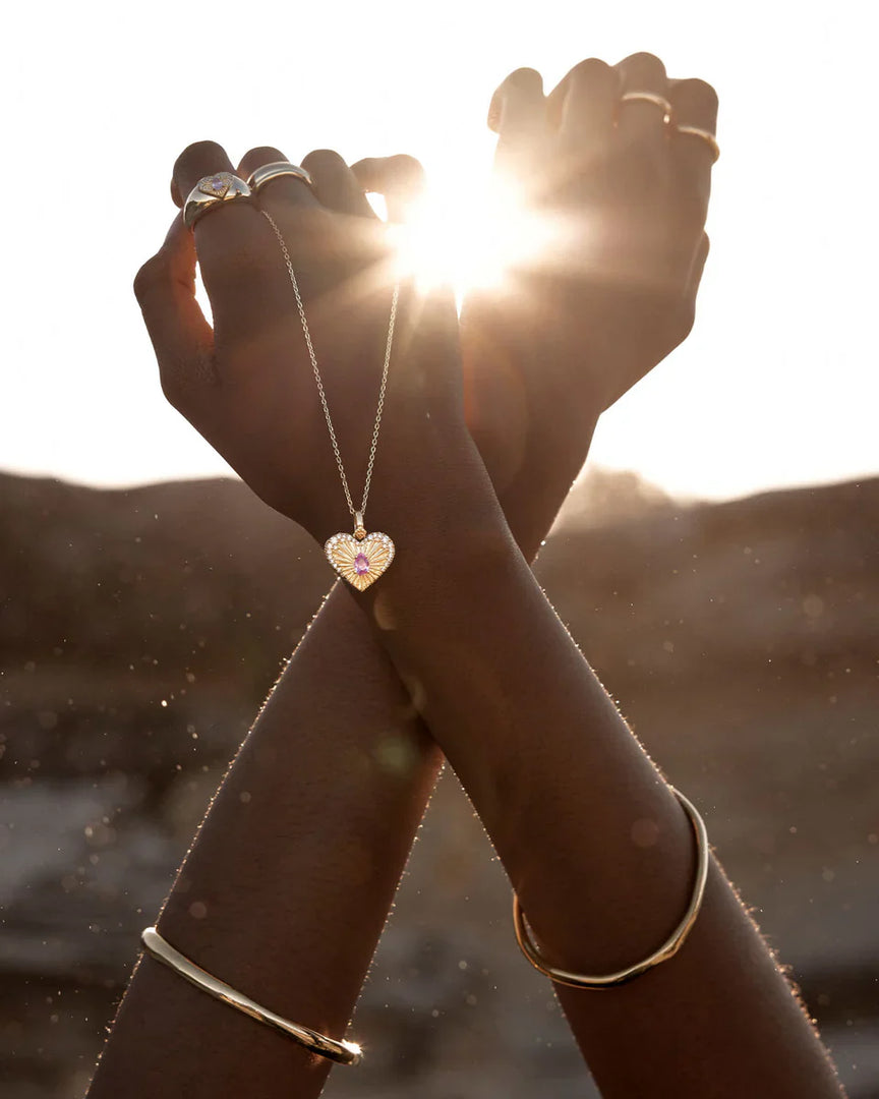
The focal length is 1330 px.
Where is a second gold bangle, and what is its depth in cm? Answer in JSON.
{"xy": [649, 961], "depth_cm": 33.1}
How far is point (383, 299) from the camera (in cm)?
39.8
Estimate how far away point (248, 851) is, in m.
0.36
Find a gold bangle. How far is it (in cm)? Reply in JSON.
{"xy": [248, 1004], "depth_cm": 33.7}
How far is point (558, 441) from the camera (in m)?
0.44
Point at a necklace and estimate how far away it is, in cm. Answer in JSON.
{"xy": [360, 543], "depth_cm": 36.8}
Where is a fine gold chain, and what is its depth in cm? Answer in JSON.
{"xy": [318, 380], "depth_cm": 38.1}
